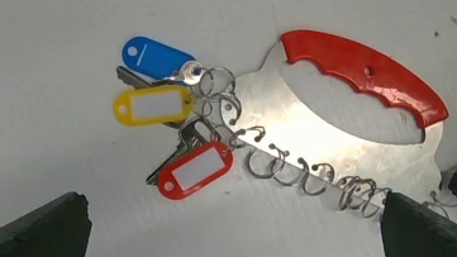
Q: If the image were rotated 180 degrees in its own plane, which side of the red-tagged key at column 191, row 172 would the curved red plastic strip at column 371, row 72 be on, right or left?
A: Left
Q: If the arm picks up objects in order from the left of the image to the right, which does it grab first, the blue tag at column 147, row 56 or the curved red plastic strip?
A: The blue tag
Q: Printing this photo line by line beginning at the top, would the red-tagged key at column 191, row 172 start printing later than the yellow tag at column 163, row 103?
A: Yes
